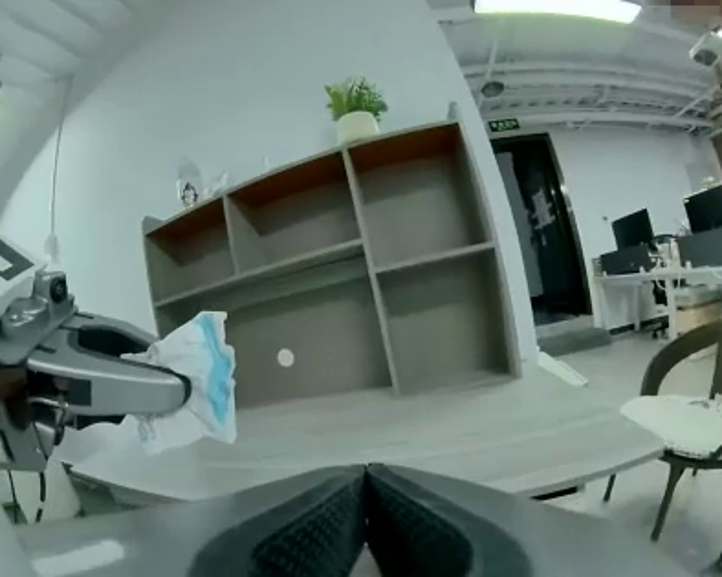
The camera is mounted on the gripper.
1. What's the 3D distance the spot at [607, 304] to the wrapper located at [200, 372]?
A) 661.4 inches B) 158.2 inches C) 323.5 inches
B) 158.2 inches
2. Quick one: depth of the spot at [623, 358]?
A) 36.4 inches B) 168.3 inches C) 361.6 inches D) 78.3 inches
D) 78.3 inches
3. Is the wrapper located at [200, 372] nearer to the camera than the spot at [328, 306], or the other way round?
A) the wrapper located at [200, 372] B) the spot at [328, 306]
A) the wrapper located at [200, 372]
